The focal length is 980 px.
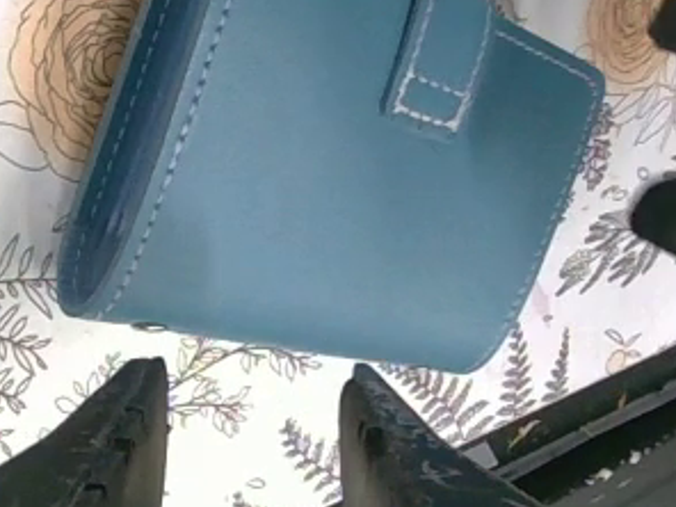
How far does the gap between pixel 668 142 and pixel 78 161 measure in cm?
17.8

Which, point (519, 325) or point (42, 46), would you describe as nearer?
point (42, 46)

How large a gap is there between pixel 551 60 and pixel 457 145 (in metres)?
0.029

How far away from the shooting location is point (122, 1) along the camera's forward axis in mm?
168

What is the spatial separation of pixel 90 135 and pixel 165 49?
2.1cm

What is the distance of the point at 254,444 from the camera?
218 millimetres

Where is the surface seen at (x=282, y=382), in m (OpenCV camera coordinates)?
(-0.013, 0.029, 0.218)

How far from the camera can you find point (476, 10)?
0.187m

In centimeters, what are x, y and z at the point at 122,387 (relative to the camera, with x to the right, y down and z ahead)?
(-2.8, 1.7, 12.7)

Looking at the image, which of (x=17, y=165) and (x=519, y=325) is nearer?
(x=17, y=165)

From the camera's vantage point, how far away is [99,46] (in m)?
0.168

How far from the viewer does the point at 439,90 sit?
0.188 m

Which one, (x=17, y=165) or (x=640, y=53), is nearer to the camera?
(x=17, y=165)

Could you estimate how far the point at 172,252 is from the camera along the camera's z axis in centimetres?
16.7

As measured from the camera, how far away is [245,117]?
0.547 feet

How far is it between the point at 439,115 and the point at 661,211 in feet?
0.147

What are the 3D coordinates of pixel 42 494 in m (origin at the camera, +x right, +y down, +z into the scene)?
(-0.028, 0.023, 0.090)

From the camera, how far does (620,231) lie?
0.927 feet

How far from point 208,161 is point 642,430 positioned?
0.214 meters

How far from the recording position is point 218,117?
0.536 feet
